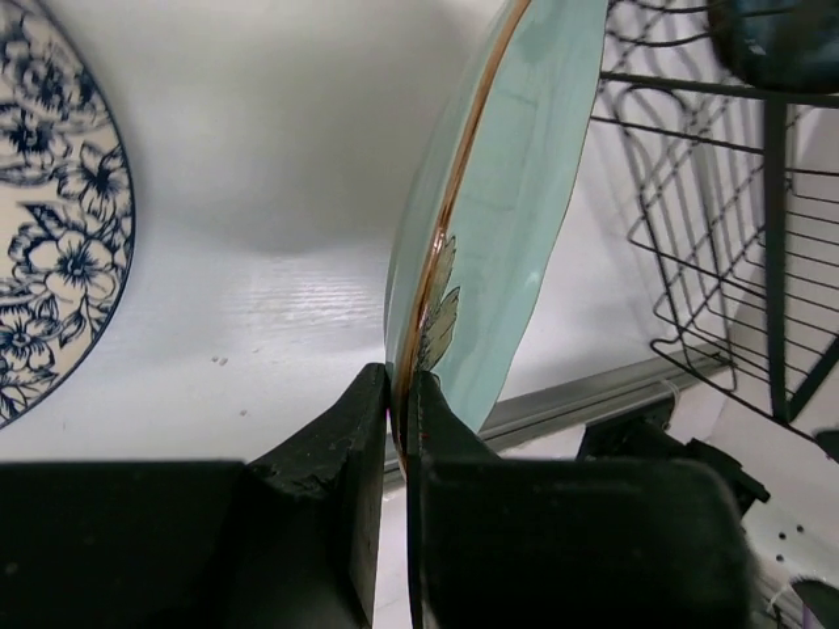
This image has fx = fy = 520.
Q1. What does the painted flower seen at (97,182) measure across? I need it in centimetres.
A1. 2.7 centimetres

